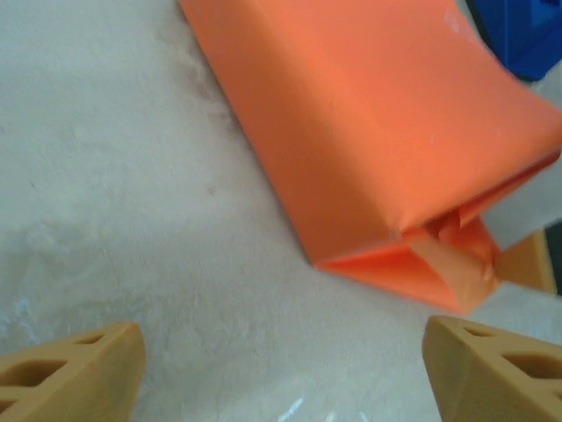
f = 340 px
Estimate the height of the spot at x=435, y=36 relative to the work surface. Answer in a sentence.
Its height is 7.6 cm.
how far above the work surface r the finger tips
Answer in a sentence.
I'd estimate 8.4 cm.
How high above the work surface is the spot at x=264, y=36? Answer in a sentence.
Its height is 6.1 cm.
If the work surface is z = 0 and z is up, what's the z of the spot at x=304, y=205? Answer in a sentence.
Its height is 2.3 cm.
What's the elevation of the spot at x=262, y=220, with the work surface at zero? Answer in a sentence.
Its height is 0.0 cm.
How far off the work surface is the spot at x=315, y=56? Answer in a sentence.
It's 7.1 cm up.
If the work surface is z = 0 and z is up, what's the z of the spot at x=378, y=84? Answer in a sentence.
Its height is 7.5 cm.
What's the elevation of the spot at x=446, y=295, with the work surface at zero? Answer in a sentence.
It's 2.5 cm up.
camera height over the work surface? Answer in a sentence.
It's 17.7 cm up.
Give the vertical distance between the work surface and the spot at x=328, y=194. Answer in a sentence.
It's 4.4 cm up.
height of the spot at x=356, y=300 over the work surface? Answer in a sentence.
It's 0.0 cm up.
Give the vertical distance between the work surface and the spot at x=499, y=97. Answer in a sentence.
It's 7.7 cm up.
